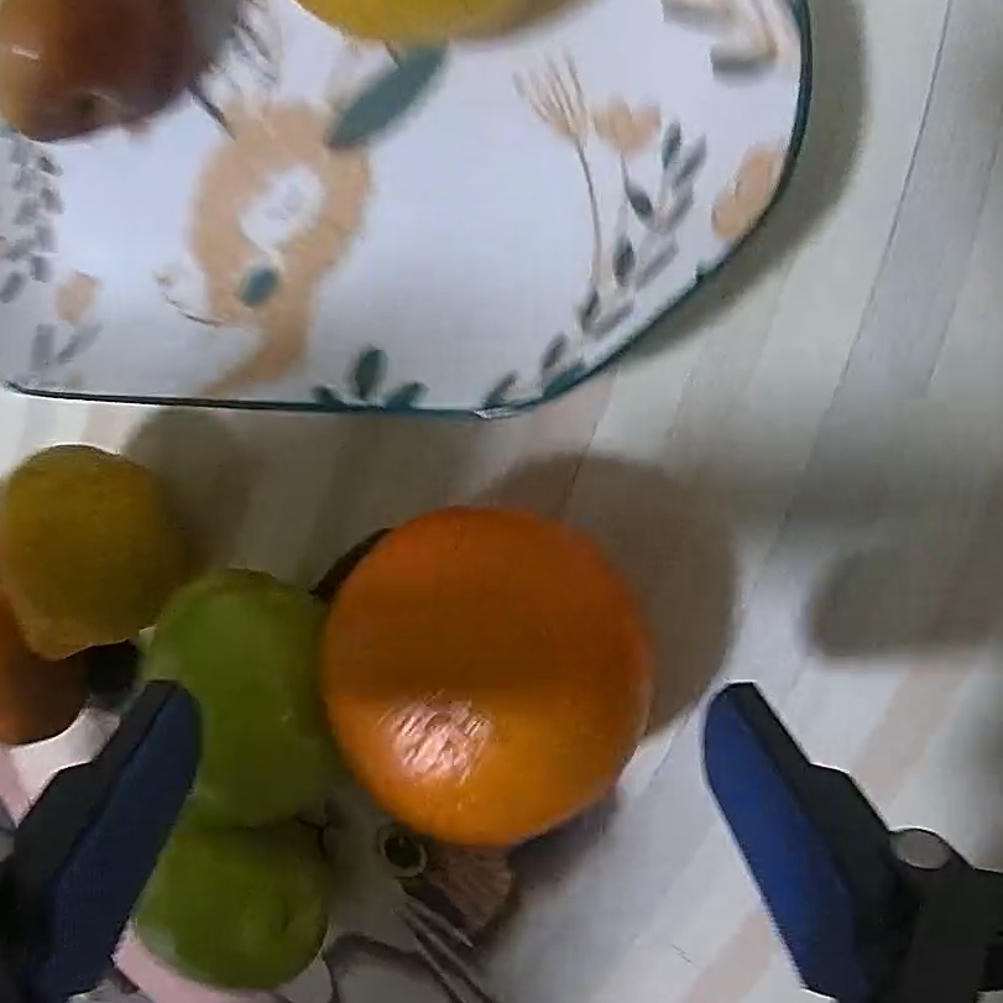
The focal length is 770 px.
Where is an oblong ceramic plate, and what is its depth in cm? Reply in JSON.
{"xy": [354, 225], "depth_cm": 17.8}
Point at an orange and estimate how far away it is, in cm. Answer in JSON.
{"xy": [485, 643], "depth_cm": 12.4}
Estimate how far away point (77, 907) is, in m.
0.071
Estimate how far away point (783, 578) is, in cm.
14.4
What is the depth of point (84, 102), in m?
0.184
